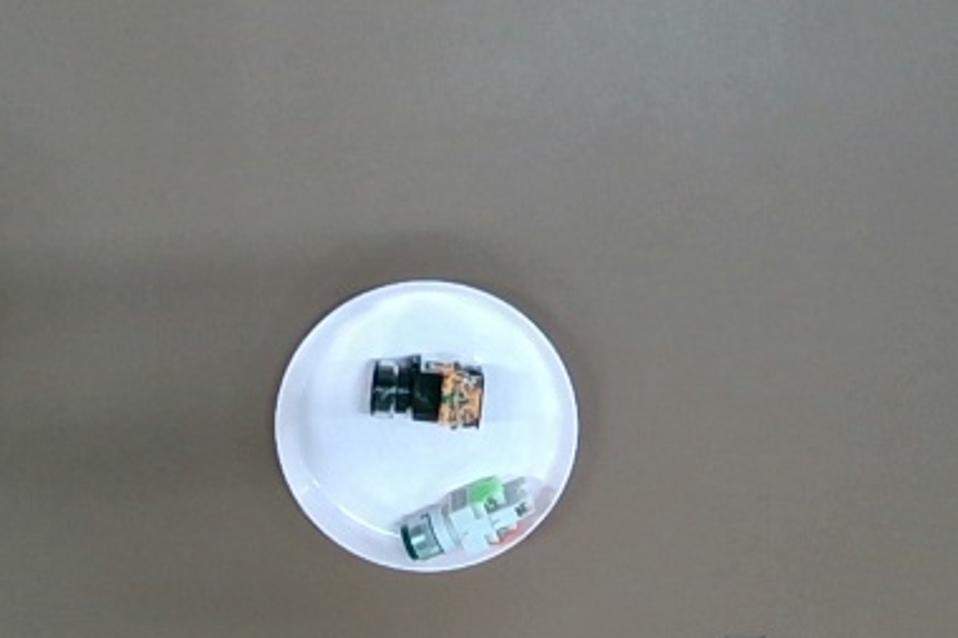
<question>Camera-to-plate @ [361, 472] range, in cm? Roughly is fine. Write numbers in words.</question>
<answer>sixty-one centimetres</answer>
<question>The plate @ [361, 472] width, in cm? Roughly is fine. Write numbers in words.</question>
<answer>eighteen centimetres</answer>
